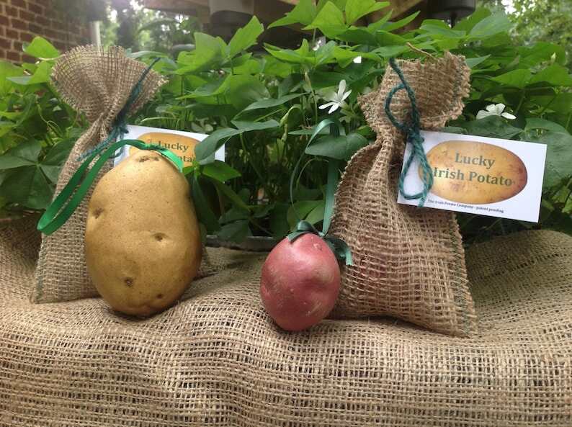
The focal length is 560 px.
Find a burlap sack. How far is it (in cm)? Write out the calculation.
Pixel: (395, 230)
Edge pixels: (400, 317), (406, 62)
Size in the image = √((406 − 400)² + (317 − 62)²) = 255 px
Physical size ≈ 15.8 cm
Depth = focal length × physical size ÷ size in the image = 560 × 15.8 ÷ 255 = 34.7 cm
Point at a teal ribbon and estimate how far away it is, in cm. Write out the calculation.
Pixel: (411, 138)
Edge pixels: (392, 57), (423, 204)
Size in the image = √((423 − 392)² + (204 − 57)²) = 150 px
Physical size ≈ 9.3 cm
Depth = focal length × physical size ÷ size in the image = 560 × 9.3 ÷ 150 = 34.7 cm
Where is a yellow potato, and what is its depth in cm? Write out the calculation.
Pixel: (143, 235)
Edge pixels: (140, 315), (144, 150)
Size in the image = √((144 − 140)² + (315 − 150)²) = 165 px
Physical size ≈ 10.5 cm
Depth = focal length × physical size ÷ size in the image = 560 × 10.5 ÷ 165 = 35.6 cm
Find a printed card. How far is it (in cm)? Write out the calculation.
Pixel: (480, 176)
Edge pixels: (409, 168), (542, 183)
Size in the image = √((542 − 409)² + (183 − 168)²) = 134 px
Physical size ≈ 8.2 cm
Depth = focal length × physical size ÷ size in the image = 560 × 8.2 ÷ 134 = 34.3 cm
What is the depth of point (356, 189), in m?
0.364
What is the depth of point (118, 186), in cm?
36.1
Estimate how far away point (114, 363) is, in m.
0.333
